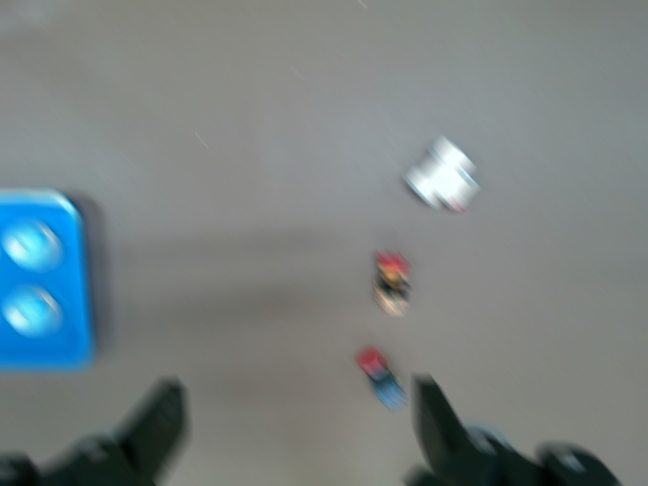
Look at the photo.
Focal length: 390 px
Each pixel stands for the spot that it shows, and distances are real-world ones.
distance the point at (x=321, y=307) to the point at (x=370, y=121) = 282 millimetres
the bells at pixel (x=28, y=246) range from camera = 559 millimetres
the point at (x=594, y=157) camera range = 551 millimetres
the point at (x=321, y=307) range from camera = 596 millimetres
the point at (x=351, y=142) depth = 559 millimetres
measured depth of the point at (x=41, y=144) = 574 millimetres
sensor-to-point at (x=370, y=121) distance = 554 millimetres
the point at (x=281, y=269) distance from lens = 589 millimetres
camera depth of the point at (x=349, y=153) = 561 millimetres
